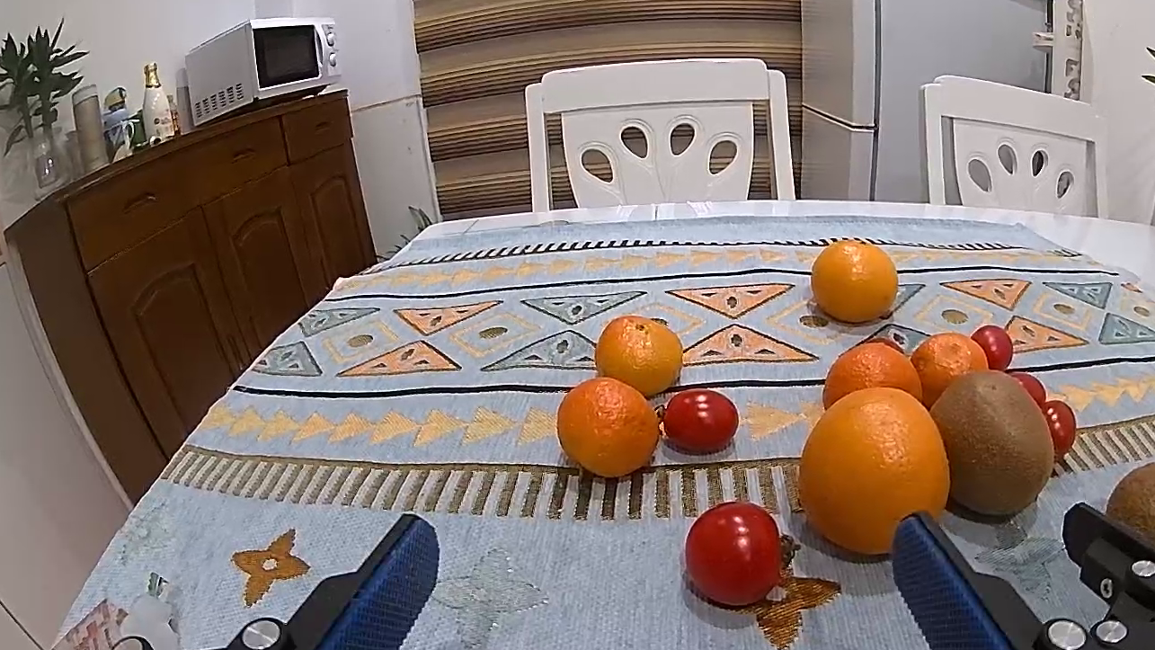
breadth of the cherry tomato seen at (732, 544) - 1.2 inches
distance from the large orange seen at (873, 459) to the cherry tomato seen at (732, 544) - 2.0 inches
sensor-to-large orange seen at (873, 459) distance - 6.5 inches
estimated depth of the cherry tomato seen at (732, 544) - 6.4 inches
